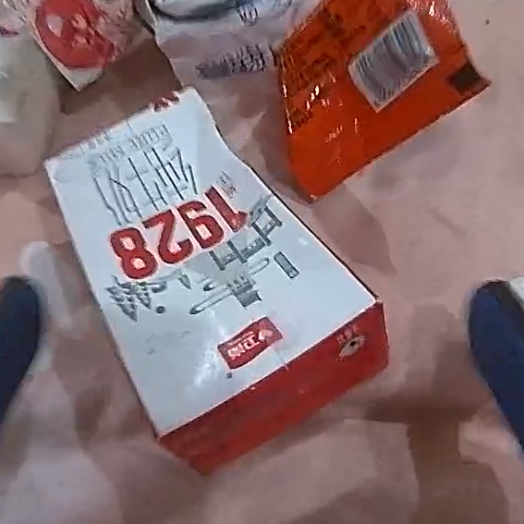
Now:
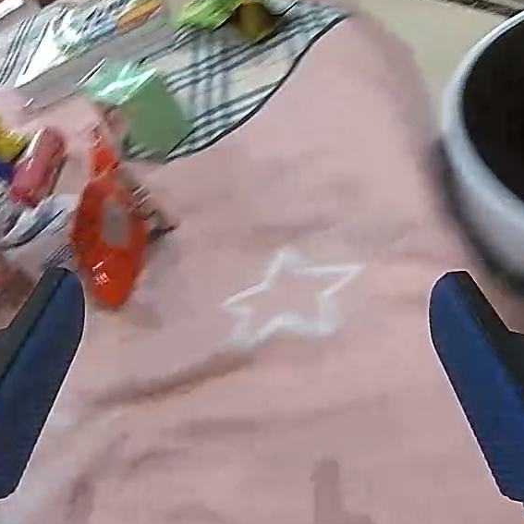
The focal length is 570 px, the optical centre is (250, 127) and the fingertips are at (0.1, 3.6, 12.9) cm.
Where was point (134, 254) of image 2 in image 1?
[387, 117]
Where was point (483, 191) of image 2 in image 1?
out of view
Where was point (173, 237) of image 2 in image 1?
[459, 120]
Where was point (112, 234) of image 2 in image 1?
[371, 66]
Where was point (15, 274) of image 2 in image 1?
[155, 62]
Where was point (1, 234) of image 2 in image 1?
out of view
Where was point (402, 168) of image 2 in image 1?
out of view
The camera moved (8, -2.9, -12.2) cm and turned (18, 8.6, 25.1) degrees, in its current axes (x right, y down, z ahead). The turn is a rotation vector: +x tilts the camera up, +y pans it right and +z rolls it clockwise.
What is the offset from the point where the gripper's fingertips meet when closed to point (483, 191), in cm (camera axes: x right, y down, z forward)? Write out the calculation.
Same point in image 1: out of view, so can't triangulate
Depth by eye ≈ 18.7 cm
Right of the camera ≈ 8.2 cm
Down from the camera ≈ 2.2 cm
From the fingertips = (right, down, depth) - fingertips = (8.2, 2.2, 18.7) - (0.1, 3.6, 12.9) = (8.1, -1.4, 5.8) cm
Would the fingertips close on that exact spot? no
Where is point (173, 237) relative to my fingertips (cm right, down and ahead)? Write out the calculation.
Same point in image 1: (459, 120)
Lens distortion: small
Without the rotation = (459, 120) rotated by (-18, -8.6, -25.1) degrees = (388, 225)
Disparity in x = 388 - 173 = 215 px
Pixels from centre = 388 - 250 = 138 px
Depth = (focal length * move right - pixels from centre * move ahead) / disparity = (570 * 8 - 138 * (-12.2)) / 215 = (4560 - (-1683.6)) / 215 = 6243.6 / 215 = 29.0 cm
Right of the camera = (x - centre x) * depth / focal length = (173 - 250) * 29.0 / 570 = -3.9 cm
Down from the camera = (y - centre y) * depth / focal length = (237 - 127) * 29.0 / 570 = 5.6 cm
From the fingertips = (right, down, depth) - fingertips = (-3.9, 5.6, 29.0) - (0.1, 3.6, 12.9) = (-4.0, 2.0, 16.1) cm
Would the fingertips close on that exact spot? no
